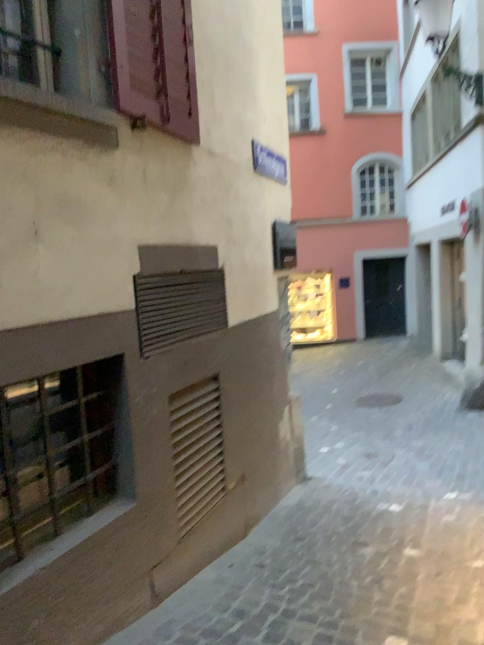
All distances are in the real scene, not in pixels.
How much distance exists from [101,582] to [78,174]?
1.64 metres

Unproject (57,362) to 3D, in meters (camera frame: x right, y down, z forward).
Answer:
(-0.69, 0.18, 2.01)

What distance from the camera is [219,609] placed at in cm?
244

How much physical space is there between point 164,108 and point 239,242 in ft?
3.69

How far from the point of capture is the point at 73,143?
2.08 metres

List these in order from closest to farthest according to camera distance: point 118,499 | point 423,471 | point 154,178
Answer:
1. point 118,499
2. point 154,178
3. point 423,471

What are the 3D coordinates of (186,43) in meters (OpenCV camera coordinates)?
(-0.28, -1.41, 2.76)

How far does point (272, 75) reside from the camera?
4.19 m

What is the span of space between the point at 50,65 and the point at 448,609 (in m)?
3.02

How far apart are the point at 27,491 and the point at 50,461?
15cm

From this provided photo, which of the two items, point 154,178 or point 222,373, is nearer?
point 154,178

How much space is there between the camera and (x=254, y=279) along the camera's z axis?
3.75 metres

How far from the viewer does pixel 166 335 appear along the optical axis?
8.65ft

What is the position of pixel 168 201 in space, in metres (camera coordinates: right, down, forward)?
(-0.36, -0.57, 2.66)

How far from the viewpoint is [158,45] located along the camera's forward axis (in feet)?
8.29

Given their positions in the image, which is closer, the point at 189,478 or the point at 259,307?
the point at 189,478

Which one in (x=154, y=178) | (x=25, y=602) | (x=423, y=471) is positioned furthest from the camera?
(x=423, y=471)

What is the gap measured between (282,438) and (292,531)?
91cm

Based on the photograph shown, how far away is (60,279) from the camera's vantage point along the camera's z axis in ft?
6.61

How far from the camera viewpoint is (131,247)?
2391 mm

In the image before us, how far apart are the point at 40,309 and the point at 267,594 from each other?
5.71ft

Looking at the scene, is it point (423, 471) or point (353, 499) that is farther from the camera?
point (423, 471)

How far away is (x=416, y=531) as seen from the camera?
136 inches
